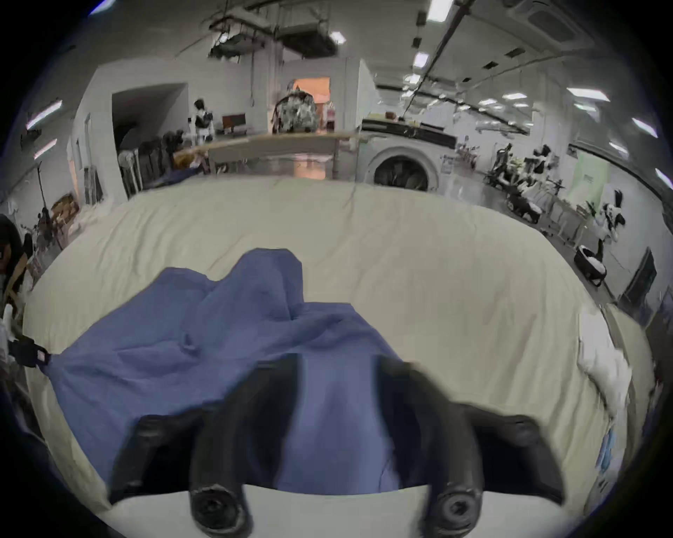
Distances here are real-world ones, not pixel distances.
Between the spot at pixel (x=455, y=121) and the spot at pixel (x=426, y=149), how far is it? About 683.2 cm
Between the spot at pixel (x=497, y=340) and the spot at pixel (x=169, y=265), how far is it? About 55.2 cm
Between the spot at pixel (x=206, y=282) and the spot at pixel (x=431, y=314), how far is it? About 32.5 cm
The spot at pixel (x=256, y=299) closer than the spot at pixel (x=455, y=121)? True or false? True
